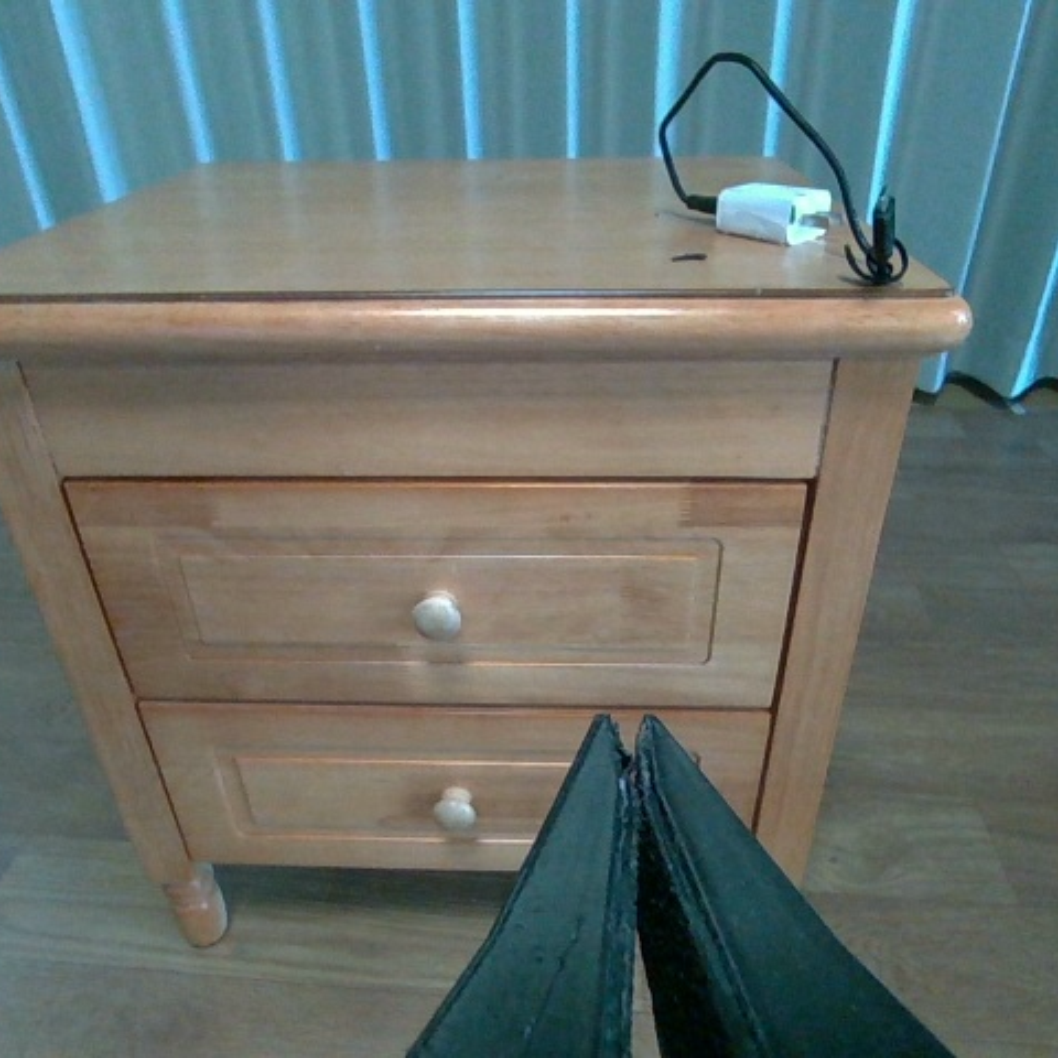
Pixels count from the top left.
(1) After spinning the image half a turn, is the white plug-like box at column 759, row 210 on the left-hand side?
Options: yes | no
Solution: yes
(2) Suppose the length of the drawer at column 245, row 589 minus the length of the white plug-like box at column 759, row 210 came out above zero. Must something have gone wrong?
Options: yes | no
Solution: no
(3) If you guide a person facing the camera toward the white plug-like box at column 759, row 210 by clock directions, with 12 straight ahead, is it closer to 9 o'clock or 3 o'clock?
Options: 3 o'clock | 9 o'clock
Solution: 9 o'clock
